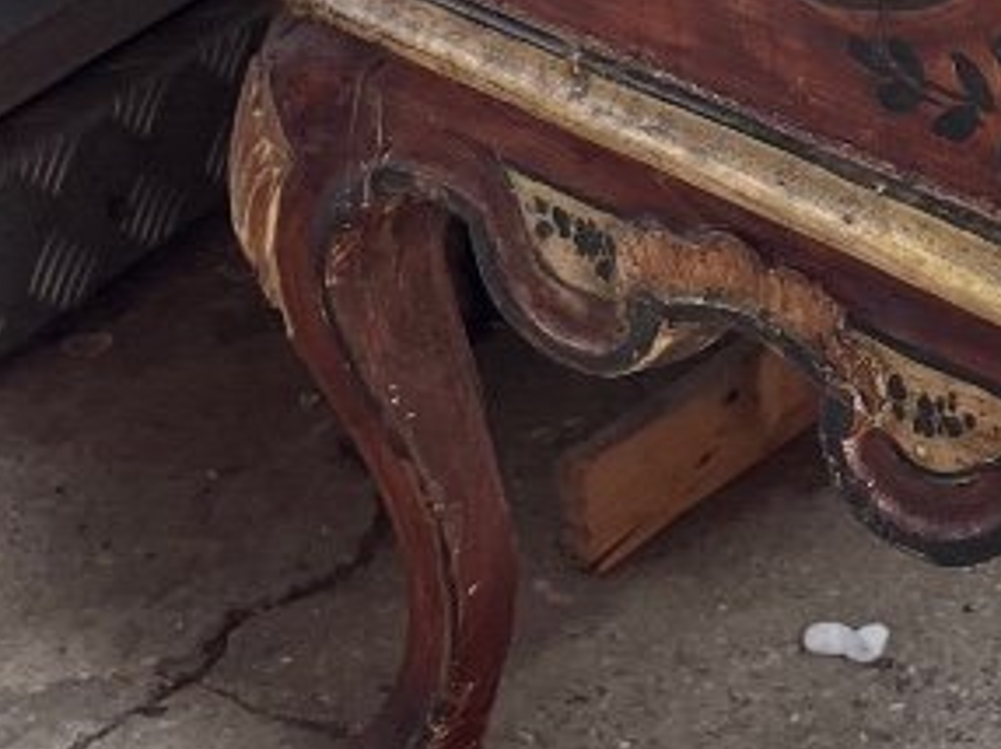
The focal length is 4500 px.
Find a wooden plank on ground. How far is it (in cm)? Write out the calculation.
Pixel: (677, 453)
Edges: (565, 533), (799, 365)
Size in the image = √((799 - 565)² + (533 - 365)²) = 288 px
Real size ≈ 9.7 cm
Depth = focal length · real size / size in the image = 4500 · 9.7 / 288 = 151.6 cm
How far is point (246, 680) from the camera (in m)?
1.415
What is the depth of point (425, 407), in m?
1.277
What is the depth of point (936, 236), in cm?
107.0
